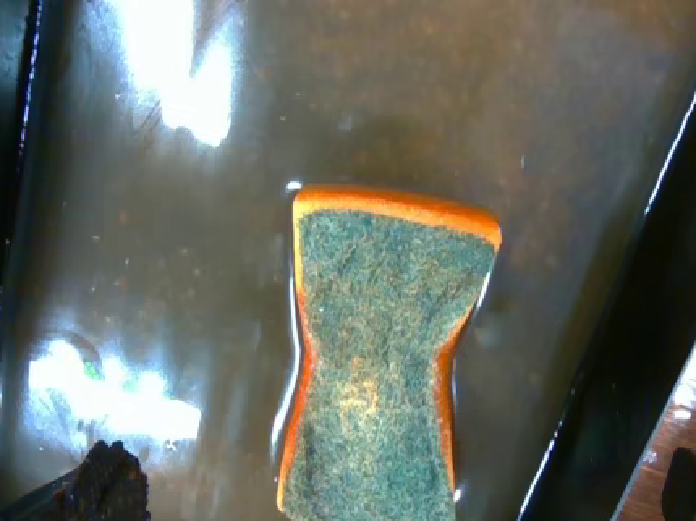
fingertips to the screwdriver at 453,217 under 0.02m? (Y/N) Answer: No screwdriver in view
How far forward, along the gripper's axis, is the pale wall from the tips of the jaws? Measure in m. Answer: Not in the image
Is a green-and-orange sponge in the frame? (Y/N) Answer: Y
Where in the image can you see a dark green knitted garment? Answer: Dark green knitted garment not visible
